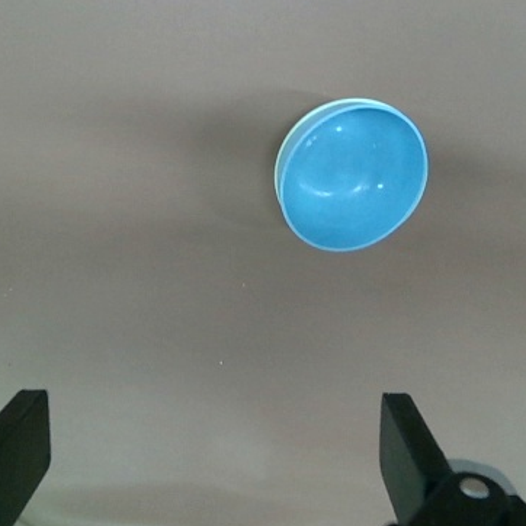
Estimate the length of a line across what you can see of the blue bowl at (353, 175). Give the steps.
True size ≈ 13.5 cm
Edges: (278, 198), (426, 149)
Size in pixels = √((426 − 278)² + (198 − 149)²) = 156 px
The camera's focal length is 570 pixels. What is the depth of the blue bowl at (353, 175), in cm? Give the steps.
Distance = focal length × true size / size in pixels = 570 × 13.5 / 156 = 49.3 cm
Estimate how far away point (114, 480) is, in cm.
66.7
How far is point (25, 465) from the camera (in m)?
0.14
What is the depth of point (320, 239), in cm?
50.7
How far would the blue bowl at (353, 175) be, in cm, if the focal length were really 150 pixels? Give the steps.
Distance = focal length × true size / size in pixels = 150 × 13.5 / 156 = 13.0 cm
